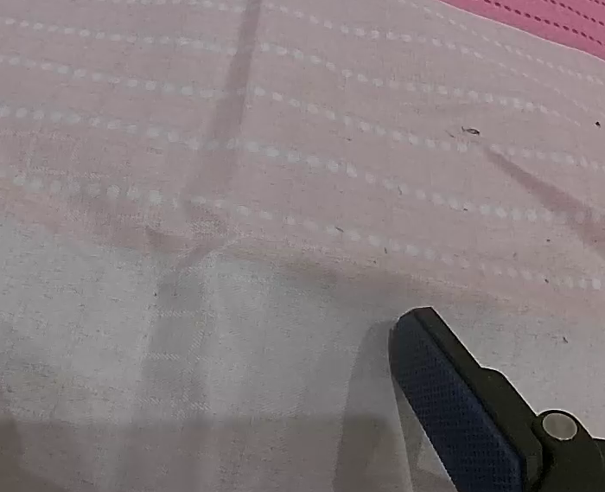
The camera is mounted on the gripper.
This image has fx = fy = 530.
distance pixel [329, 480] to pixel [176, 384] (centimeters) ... 3.9
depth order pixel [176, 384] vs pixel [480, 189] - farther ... pixel [480, 189]
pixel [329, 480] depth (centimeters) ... 10.6
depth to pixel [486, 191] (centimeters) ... 15.2
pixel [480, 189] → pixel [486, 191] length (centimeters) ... 0.2
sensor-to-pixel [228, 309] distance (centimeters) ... 11.8
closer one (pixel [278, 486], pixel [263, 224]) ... pixel [278, 486]
